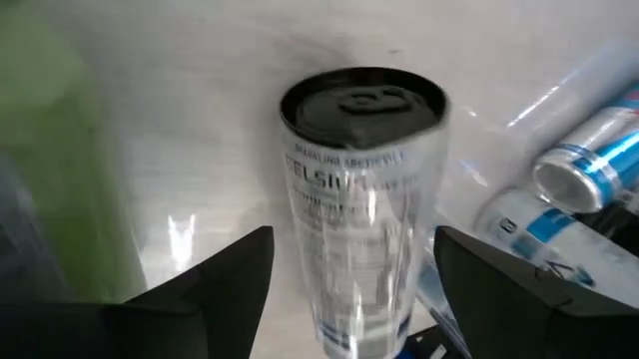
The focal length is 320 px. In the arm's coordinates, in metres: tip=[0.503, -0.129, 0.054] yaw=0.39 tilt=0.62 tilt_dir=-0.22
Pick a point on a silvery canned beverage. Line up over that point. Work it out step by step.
Silvery canned beverage: pixel (358, 179)
Where the gripper would land: (352, 239)
Offset right in the image ≈ -0.001 m
Offset up in the image ≈ 0.029 m
Image right, in the arm's axes = (cos(yaw), sin(yaw)) = (cos(0.39), sin(0.39)) = (0.925, 0.380)
Image up, in the arm's axes = (-sin(yaw), cos(yaw)) = (-0.380, 0.925)
Move = offset right * image right + offset up * image up = -0.001 * (0.925, 0.380) + 0.029 * (-0.380, 0.925) = (-0.012, 0.026) m
Goal = tip + move = (0.503, -0.129) + (-0.012, 0.026) = (0.491, -0.103) m
Distance to move = sqrt((-0.012)^2 + 0.026^2) = 0.029 m
Lined up already (within 0.02 m)? 0.029 >= 0.02, so no
